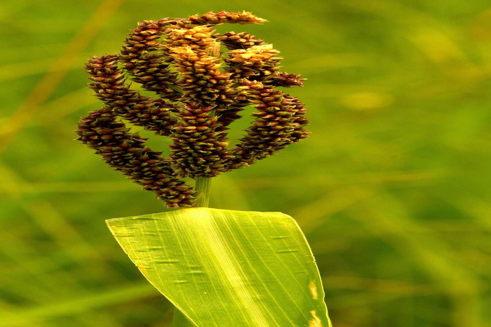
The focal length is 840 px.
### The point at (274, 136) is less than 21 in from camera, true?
yes

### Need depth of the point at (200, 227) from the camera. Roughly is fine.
Close to 11 in.

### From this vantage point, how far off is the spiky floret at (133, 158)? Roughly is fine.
Its depth is about 11 in.

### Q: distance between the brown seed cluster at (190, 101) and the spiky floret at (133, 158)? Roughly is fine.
Roughly 1 in in a straight line.

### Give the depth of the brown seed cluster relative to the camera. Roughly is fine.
Its depth is about 11 in.

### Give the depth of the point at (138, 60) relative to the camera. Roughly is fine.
Close to 11 in.

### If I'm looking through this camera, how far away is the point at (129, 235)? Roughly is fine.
Estimated at 11 in.

